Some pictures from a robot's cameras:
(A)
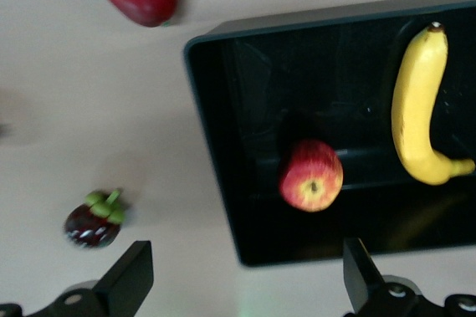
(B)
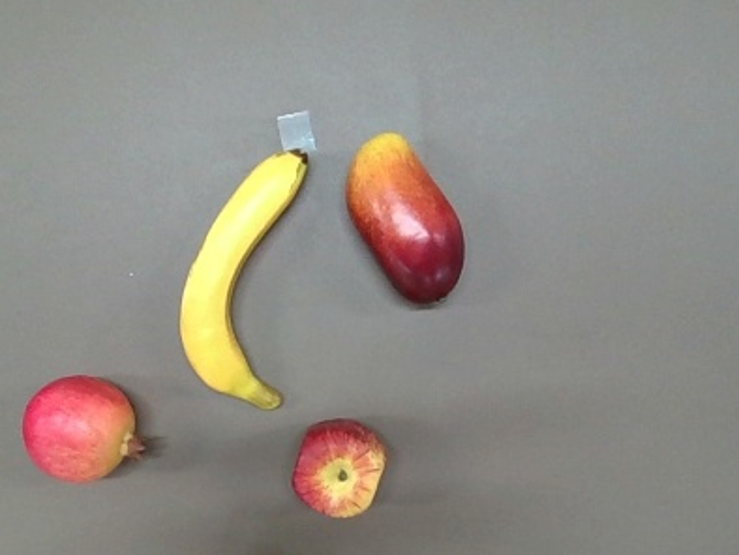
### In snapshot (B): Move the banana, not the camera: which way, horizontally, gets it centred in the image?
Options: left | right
right

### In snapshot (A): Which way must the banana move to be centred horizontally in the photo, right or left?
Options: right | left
left

